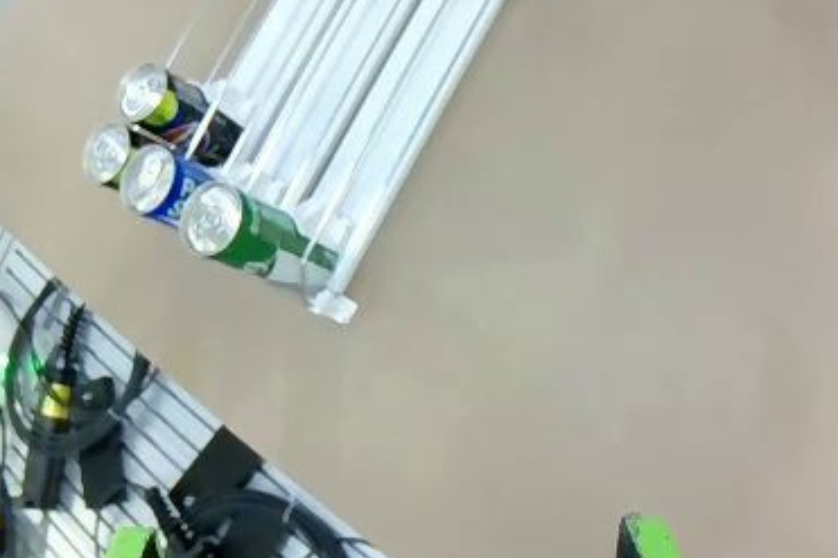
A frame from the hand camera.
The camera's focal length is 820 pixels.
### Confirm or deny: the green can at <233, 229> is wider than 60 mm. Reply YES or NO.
NO

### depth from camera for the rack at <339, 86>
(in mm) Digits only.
676

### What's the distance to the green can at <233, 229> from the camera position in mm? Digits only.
522

